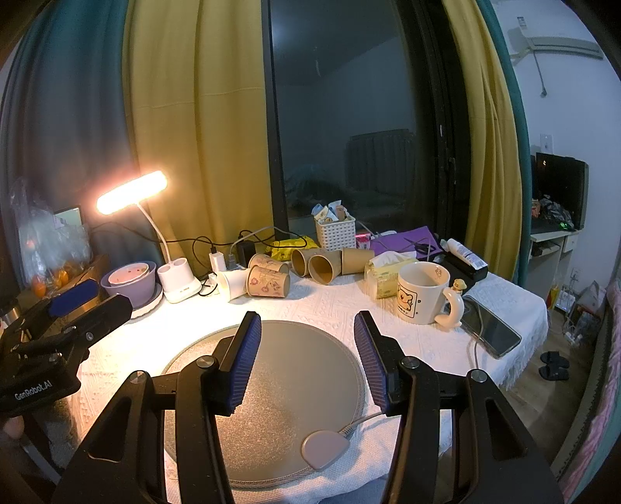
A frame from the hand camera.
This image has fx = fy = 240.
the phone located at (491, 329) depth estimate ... 31.0 cm
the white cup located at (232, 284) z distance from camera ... 51.7 cm
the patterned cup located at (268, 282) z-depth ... 50.8 cm
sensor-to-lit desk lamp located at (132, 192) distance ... 36.2 cm
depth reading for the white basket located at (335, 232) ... 64.1 cm
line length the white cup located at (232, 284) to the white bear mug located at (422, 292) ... 39.1 cm
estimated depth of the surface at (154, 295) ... 51.6 cm
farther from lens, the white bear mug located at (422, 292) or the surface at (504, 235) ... the surface at (504, 235)
